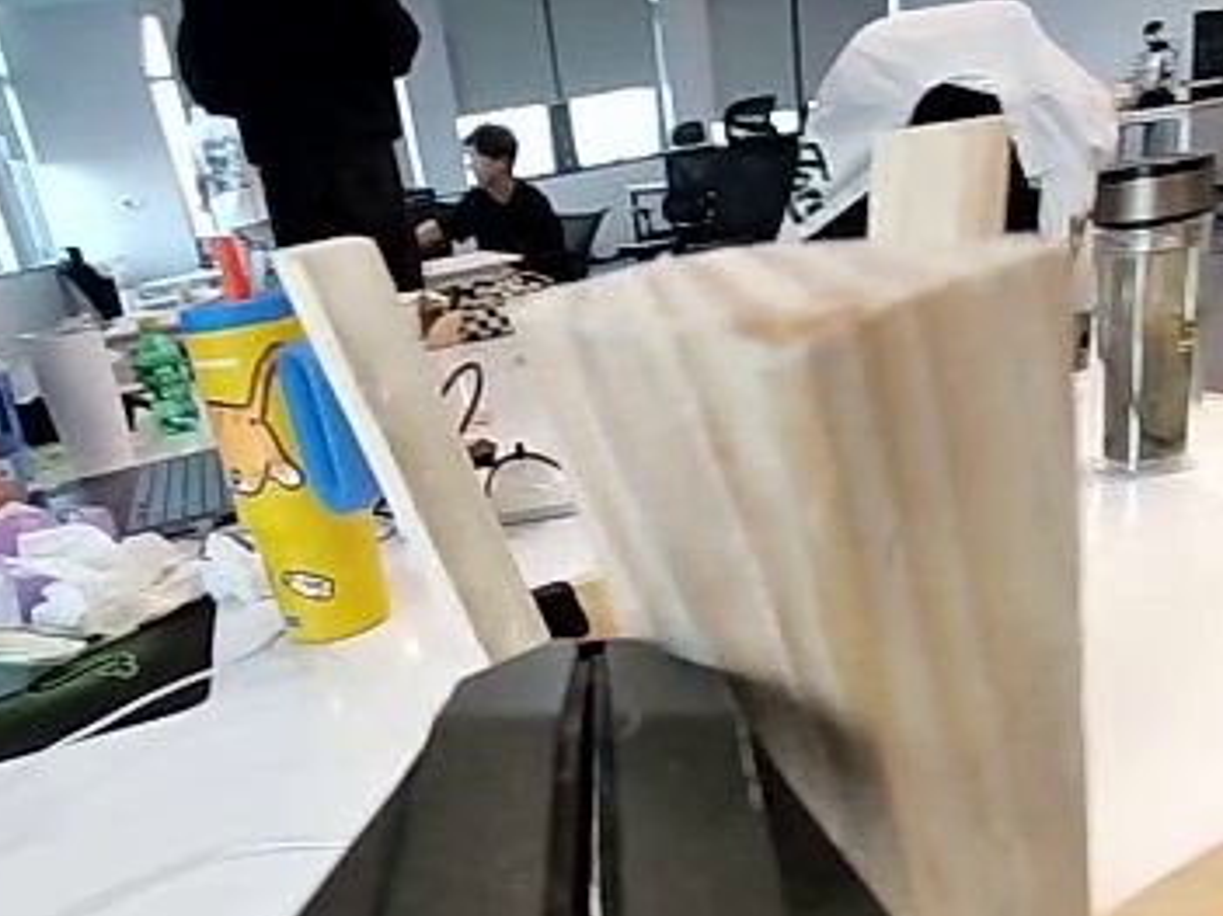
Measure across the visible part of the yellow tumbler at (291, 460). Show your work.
Physical span ≈ 20.3 cm
Endpoints: (230, 306), (360, 632)
Apparent span = √((360 − 230)² + (632 − 306)²) = 351 px
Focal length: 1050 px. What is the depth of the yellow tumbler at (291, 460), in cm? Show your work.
Distance from the camera = focal length × physical span / apparent span = 1050 × 20.3 / 351 = 60.7 cm
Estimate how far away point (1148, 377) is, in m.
0.658
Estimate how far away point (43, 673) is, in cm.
67.2
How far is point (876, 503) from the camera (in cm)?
8.1
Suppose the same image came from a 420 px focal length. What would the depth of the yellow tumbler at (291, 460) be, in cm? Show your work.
Distance from the camera = focal length × physical span / apparent span = 420 × 20.3 / 351 = 24.3 cm
